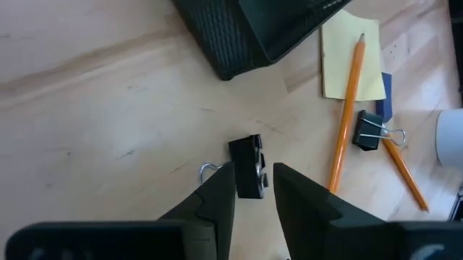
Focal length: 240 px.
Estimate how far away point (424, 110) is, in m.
0.317
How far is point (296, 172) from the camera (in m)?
0.093
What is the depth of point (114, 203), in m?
0.098
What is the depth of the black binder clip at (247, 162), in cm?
13.2
